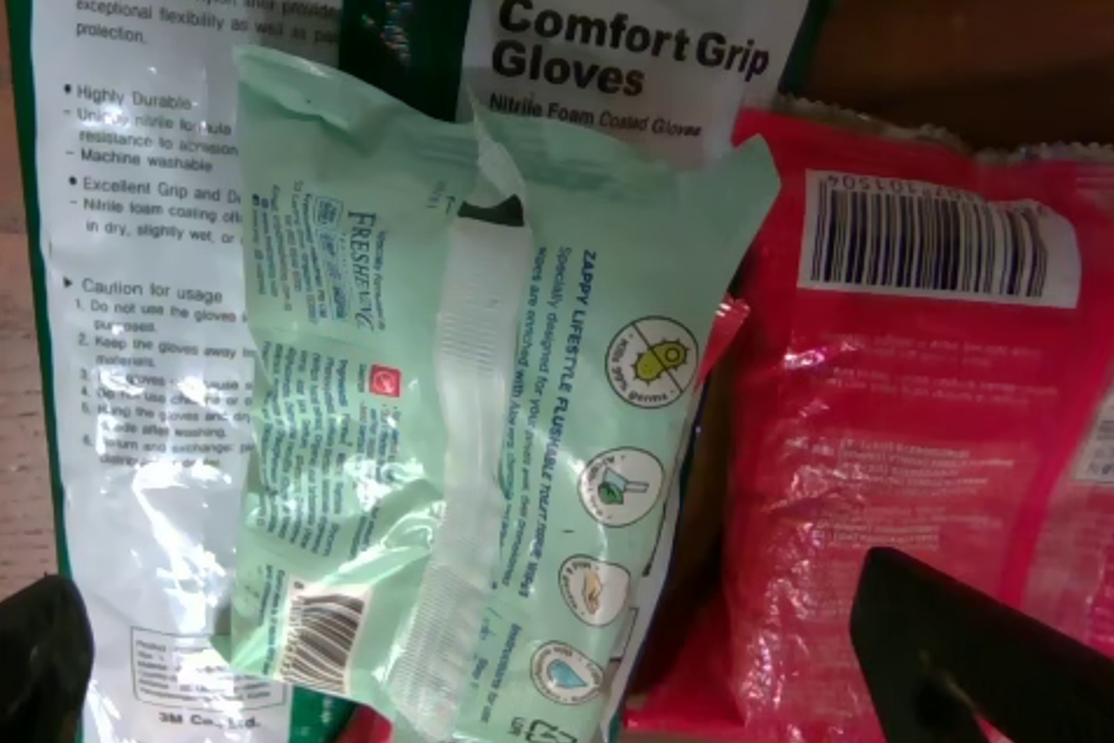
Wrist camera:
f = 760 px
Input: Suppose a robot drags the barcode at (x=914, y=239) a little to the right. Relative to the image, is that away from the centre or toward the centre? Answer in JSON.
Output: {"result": "away from the centre"}
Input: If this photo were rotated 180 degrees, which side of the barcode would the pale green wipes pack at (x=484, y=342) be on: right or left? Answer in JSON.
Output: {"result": "right"}
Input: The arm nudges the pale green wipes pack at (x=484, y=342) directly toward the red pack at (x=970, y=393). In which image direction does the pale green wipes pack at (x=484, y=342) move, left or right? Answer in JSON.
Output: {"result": "right"}
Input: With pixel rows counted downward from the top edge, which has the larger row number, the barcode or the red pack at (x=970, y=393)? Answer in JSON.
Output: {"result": "the red pack"}
